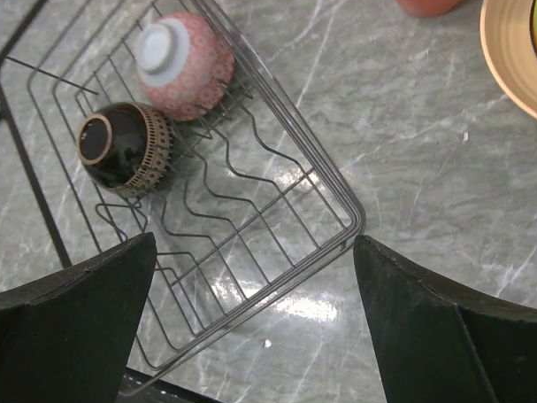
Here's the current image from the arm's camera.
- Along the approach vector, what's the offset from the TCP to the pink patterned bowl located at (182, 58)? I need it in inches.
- 9.2 in
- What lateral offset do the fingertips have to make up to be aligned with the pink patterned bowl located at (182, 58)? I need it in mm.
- 76 mm left
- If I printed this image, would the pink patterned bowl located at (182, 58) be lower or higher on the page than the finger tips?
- higher
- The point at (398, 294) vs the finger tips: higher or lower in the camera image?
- lower
